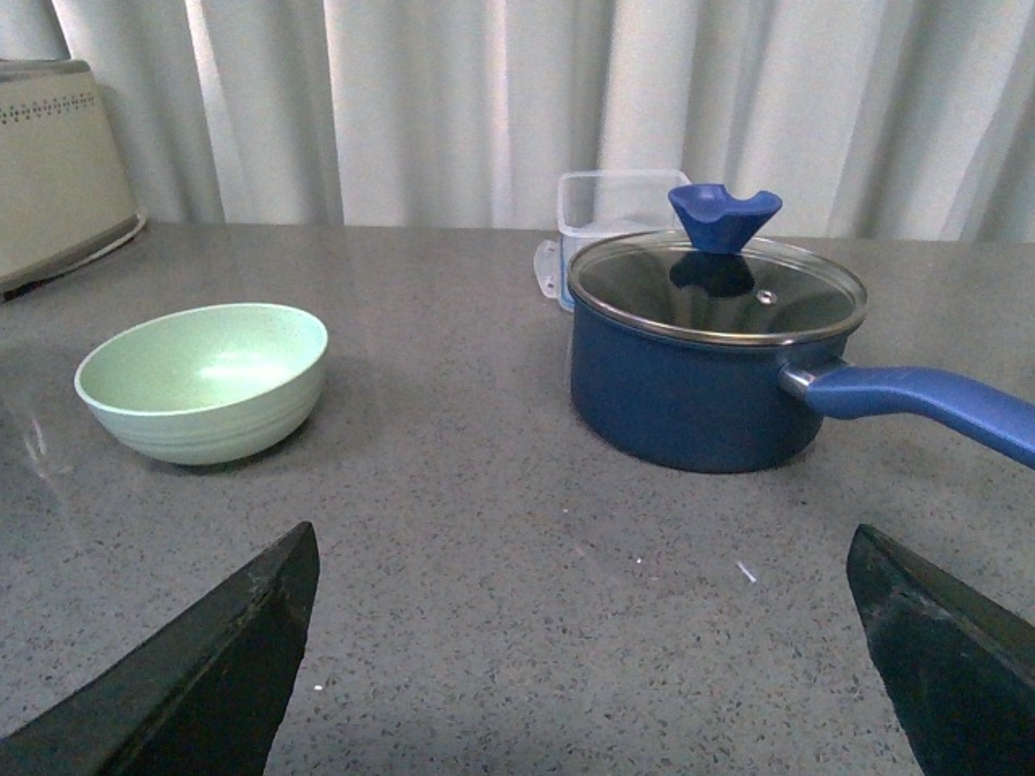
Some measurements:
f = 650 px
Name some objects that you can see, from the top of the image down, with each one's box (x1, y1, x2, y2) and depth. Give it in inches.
- clear plastic container: [553, 170, 689, 310], 29.0 in
- blue pot with lid: [568, 184, 1035, 474], 12.5 in
- light green bowl: [74, 304, 328, 466], 17.0 in

